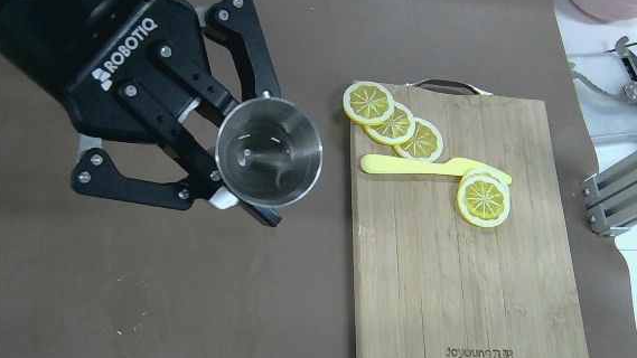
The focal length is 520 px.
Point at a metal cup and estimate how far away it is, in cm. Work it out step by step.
Location: (268, 156)
Endpoints: (268, 97), (268, 207)
Span in the image = 207 - 97 = 110 px
True span ≈ 5.0 cm
Distance from the camera = focal length × true span / span in the image = 520 × 5.0 / 110 = 23.6 cm
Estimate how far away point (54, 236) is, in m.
0.50
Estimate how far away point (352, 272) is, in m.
0.53
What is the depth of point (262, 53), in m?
0.27
